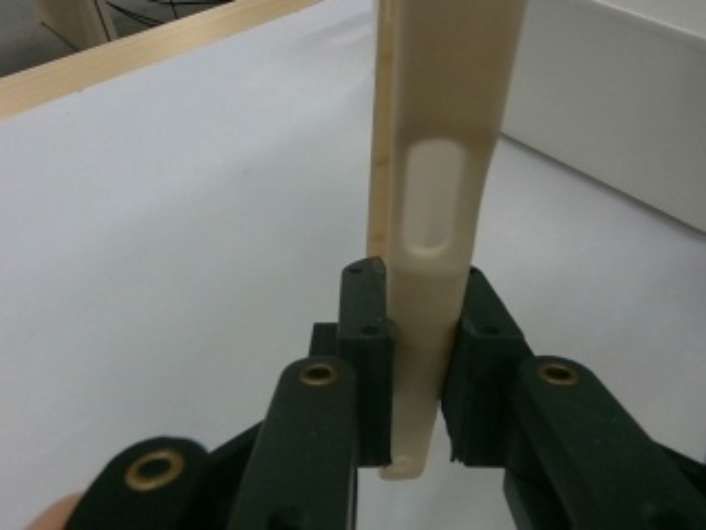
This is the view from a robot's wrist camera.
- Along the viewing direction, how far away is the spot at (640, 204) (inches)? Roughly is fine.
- About 11 in.
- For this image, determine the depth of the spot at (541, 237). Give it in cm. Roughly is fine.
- About 26 cm.
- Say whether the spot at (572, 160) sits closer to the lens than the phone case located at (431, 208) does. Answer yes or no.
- no
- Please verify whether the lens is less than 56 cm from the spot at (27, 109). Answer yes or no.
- yes
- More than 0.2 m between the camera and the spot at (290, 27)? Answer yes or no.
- yes
